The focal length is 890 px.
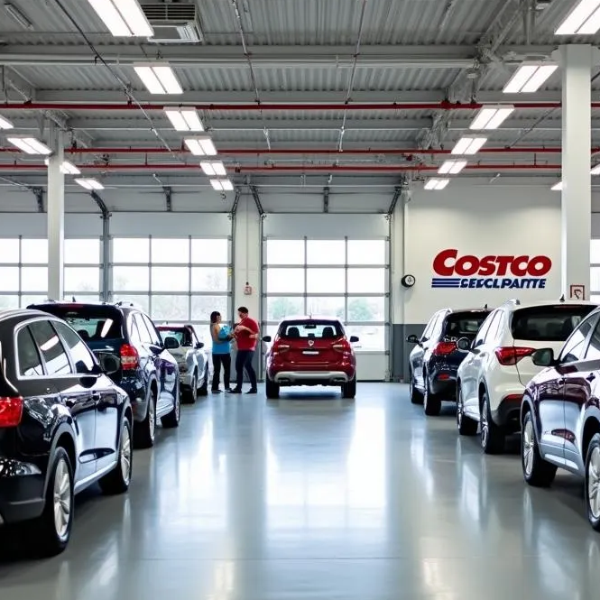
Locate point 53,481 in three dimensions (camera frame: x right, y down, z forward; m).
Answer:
(-1.41, 1.04, 5.11)

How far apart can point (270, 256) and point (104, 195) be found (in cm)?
506

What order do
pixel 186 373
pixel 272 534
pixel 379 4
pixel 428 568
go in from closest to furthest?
pixel 428 568
pixel 272 534
pixel 379 4
pixel 186 373

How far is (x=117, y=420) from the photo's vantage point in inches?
275

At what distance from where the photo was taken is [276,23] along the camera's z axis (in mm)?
13187

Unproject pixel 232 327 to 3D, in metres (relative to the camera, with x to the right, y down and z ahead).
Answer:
(-1.70, 0.71, 22.57)

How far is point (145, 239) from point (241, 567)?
69.7ft

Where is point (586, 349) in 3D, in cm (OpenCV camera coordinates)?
(211, 37, 652)

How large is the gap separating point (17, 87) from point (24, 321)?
12528 mm

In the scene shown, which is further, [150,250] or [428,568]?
[150,250]

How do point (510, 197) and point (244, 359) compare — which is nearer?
point (244, 359)

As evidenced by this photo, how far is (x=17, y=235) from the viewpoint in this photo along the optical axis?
1023 inches

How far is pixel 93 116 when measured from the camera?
19.3 meters

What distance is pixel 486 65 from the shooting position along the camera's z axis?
13937 mm

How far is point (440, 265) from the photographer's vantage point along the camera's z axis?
24.8 m

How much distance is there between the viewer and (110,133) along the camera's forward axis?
21093 millimetres

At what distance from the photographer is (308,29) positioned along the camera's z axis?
13.5 meters

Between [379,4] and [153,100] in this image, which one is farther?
[153,100]

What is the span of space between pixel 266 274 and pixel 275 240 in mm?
1000

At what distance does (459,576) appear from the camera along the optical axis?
479 cm

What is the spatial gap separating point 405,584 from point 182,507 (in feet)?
8.33

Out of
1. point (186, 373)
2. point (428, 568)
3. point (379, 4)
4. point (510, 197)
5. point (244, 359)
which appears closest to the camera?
point (428, 568)

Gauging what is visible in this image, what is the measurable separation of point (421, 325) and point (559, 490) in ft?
56.9
